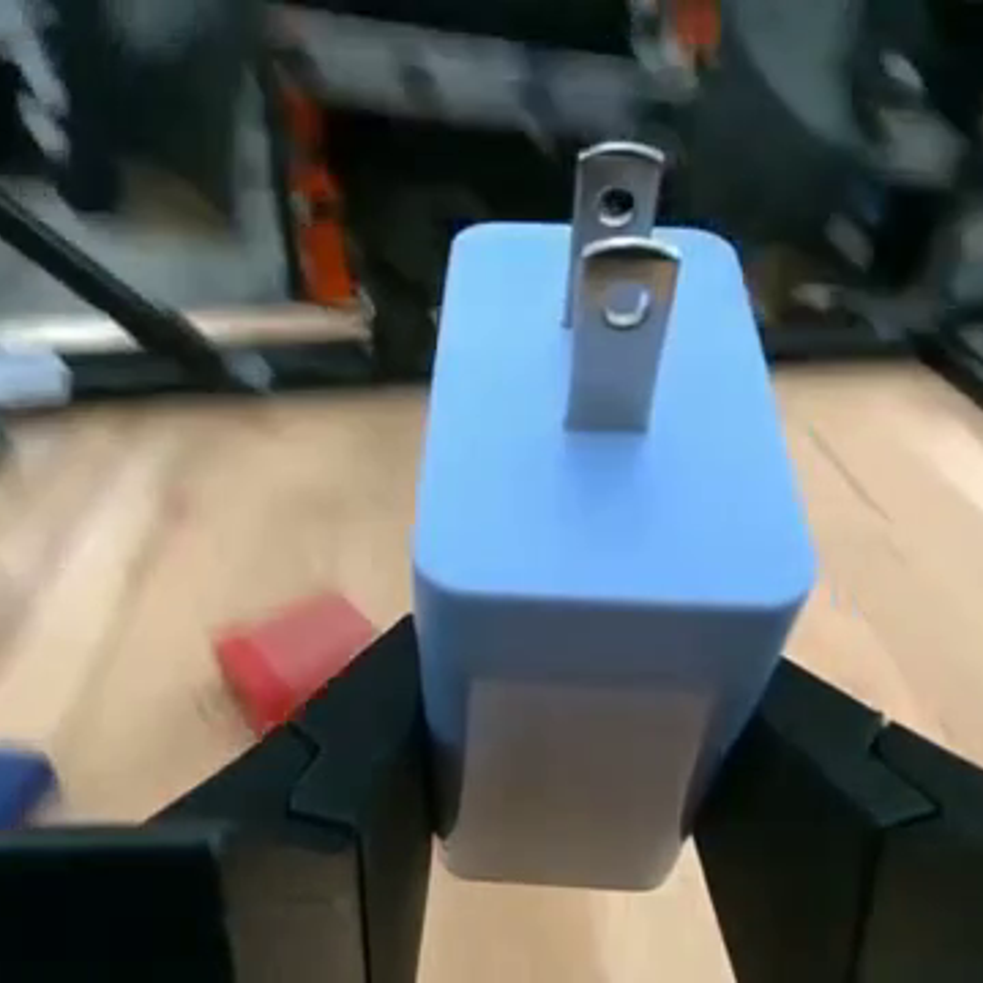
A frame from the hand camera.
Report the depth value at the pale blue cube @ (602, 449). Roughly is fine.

It's 3 inches away.

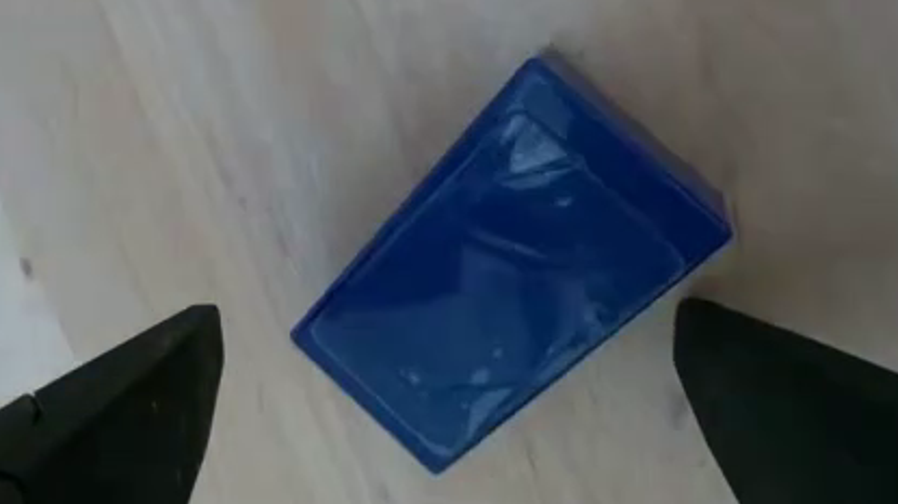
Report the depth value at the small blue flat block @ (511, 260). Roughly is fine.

It's 4 inches away.

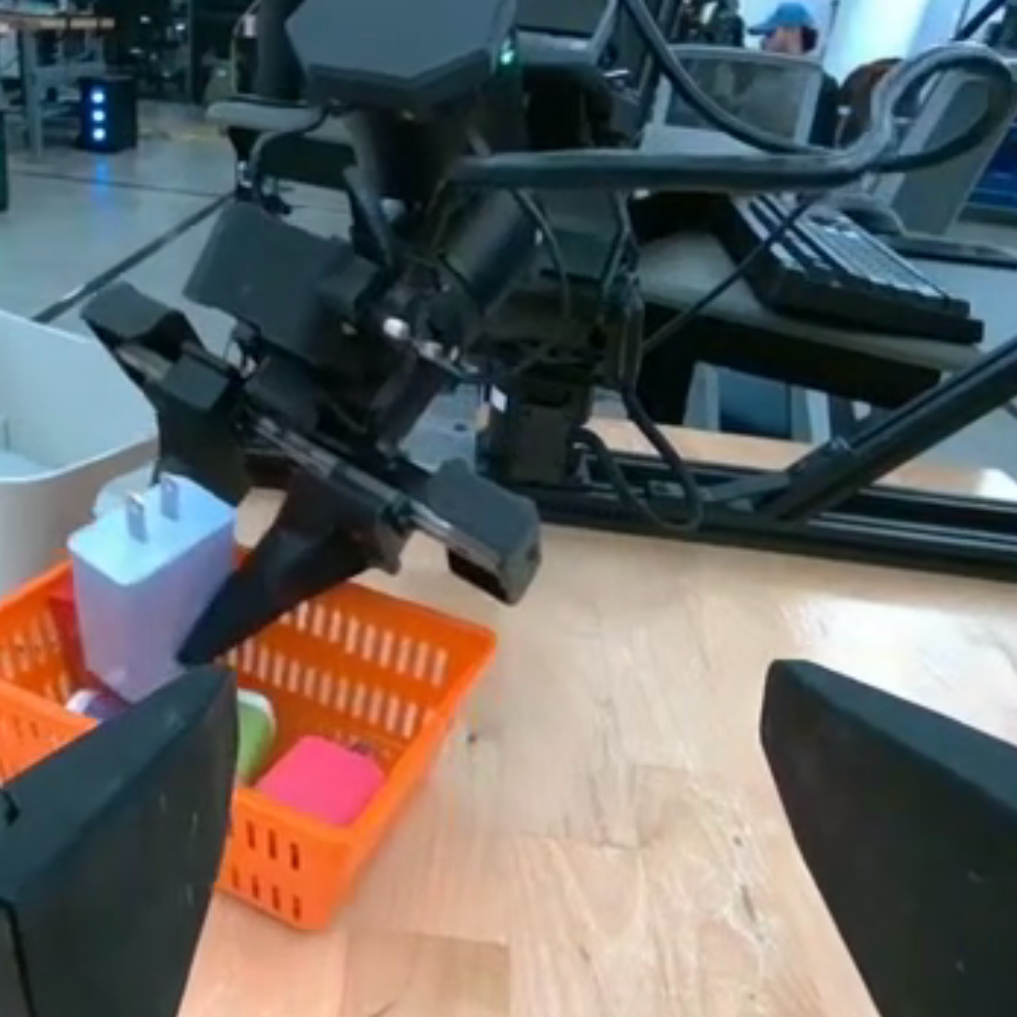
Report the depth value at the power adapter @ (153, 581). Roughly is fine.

It's 11 inches away.

